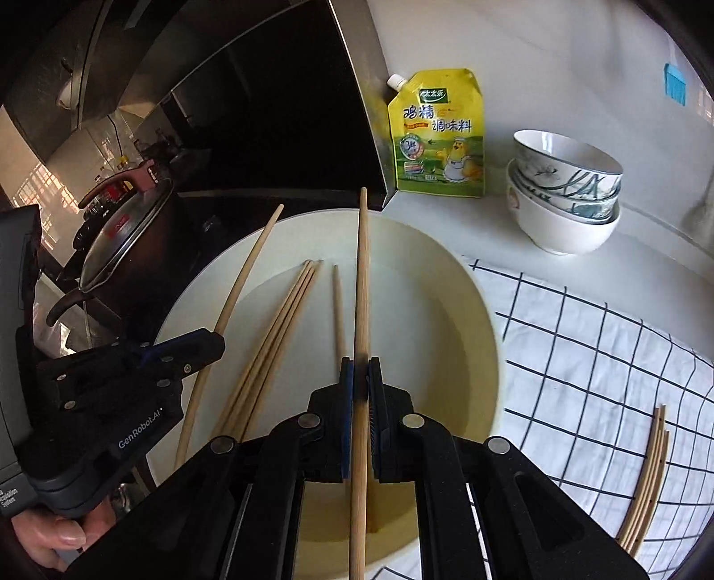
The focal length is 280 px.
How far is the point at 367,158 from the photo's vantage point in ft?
1.049

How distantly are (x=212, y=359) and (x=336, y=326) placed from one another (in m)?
0.113

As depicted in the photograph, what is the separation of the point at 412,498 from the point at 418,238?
0.191 m

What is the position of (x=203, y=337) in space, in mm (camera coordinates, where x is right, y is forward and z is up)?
(-96, 150, -20)

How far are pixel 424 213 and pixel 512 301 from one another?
6.78 inches

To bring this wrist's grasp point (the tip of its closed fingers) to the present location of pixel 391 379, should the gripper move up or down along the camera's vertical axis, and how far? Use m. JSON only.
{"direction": "down", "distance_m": 0.020}

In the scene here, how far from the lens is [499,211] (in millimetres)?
307

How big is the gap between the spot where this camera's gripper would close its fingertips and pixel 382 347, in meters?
0.090

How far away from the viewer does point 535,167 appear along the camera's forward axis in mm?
177

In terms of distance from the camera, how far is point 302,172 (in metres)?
0.394

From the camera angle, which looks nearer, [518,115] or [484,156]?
[518,115]

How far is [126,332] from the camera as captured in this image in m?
0.278

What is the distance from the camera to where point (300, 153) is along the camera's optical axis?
14.23 inches

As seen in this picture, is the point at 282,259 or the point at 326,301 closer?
the point at 326,301

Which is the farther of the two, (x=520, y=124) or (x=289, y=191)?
(x=289, y=191)

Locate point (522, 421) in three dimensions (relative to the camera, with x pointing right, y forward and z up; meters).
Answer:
(0.129, 0.175, -0.092)

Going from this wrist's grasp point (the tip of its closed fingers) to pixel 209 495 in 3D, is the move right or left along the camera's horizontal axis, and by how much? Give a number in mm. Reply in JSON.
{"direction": "left", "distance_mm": 37}

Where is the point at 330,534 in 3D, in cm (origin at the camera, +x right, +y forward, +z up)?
(-1.9, 14.1, -16.0)

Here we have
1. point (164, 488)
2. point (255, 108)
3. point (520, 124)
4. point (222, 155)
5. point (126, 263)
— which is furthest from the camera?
point (222, 155)

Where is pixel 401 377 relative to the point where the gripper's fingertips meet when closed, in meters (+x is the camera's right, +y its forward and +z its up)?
(0.031, 0.071, -0.019)

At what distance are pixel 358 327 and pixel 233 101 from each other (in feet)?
1.409

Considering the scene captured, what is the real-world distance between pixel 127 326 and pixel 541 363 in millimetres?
474

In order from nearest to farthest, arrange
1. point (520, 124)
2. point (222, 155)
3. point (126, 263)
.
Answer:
point (126, 263) < point (520, 124) < point (222, 155)

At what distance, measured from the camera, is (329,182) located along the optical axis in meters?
0.388

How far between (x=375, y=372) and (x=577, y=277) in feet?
0.879

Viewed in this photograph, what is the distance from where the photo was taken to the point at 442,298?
0.724ft

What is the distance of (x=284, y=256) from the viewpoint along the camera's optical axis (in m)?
0.284
